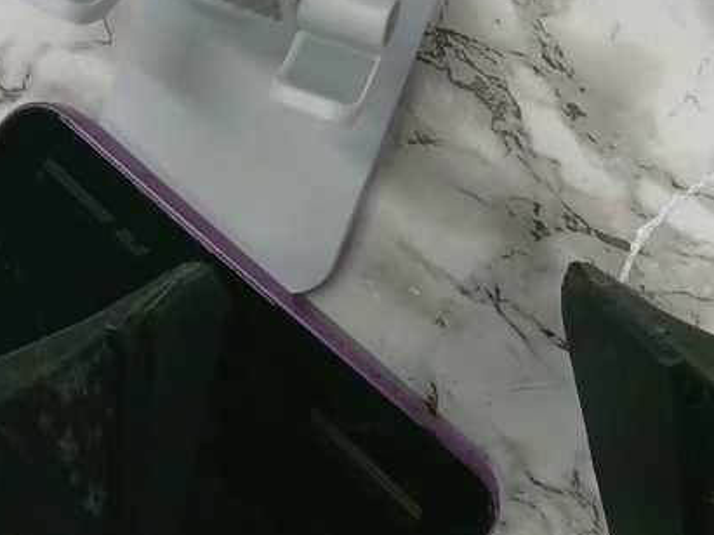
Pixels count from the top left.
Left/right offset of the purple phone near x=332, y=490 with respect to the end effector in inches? 0.5 to the left
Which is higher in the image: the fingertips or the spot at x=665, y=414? the fingertips
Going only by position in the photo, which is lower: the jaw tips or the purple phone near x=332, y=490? the purple phone near x=332, y=490
